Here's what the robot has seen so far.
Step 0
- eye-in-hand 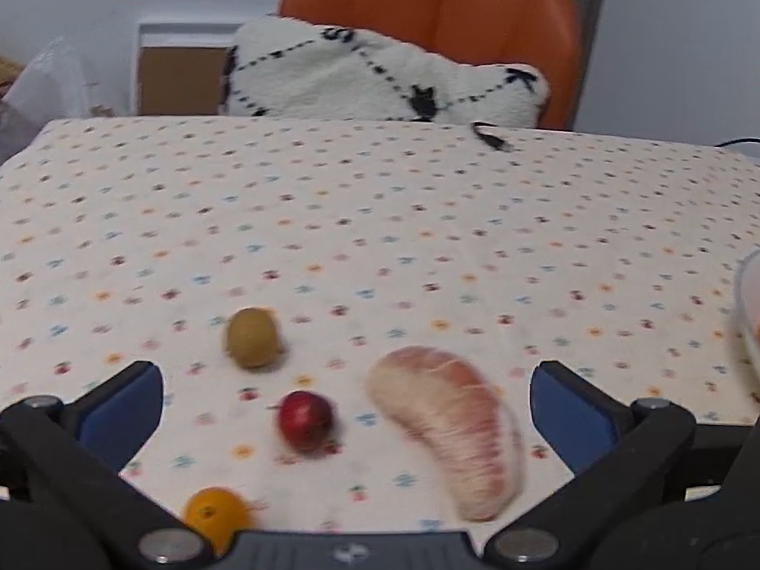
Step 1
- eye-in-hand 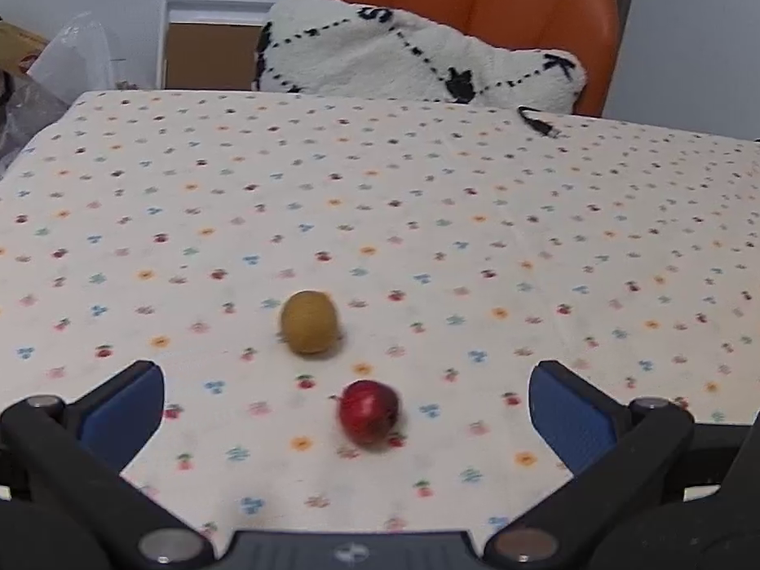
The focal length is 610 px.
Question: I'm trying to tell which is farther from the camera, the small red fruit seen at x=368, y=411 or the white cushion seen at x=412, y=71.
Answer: The white cushion

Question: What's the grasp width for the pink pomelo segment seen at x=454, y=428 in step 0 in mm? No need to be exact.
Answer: 38 millimetres

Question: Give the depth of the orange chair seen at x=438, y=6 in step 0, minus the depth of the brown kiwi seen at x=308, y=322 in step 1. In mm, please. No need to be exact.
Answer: 679 millimetres

